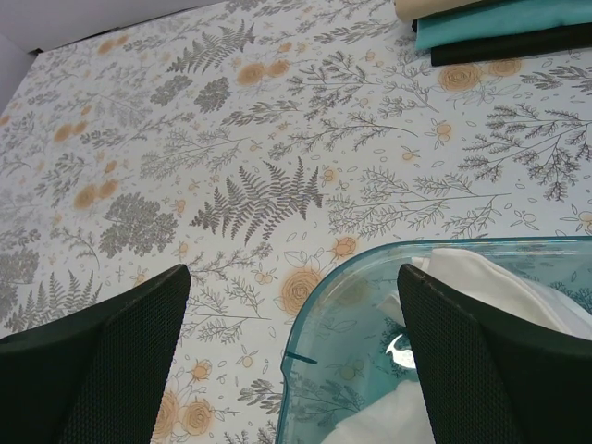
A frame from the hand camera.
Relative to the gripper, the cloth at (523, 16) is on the right.
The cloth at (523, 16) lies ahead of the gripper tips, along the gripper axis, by 27 cm.
